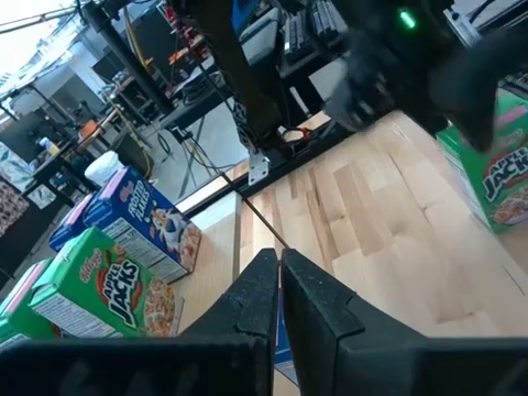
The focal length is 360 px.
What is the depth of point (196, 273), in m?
0.390
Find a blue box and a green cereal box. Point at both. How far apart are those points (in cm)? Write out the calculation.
Blue box: at (131, 212), depth ≈ 36.5 cm
Green cereal box: at (510, 183), depth ≈ 33.8 cm
Gap across the image ≈ 37.3 cm
Depth gap = 36.5 - 33.8 = 2.7 cm
Distance = sqrt(gap across the image^2 + depth gap^2) = sqrt(37.3^2 + 2.7^2) = 37.4 cm
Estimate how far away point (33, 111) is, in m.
4.238
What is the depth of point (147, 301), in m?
0.324
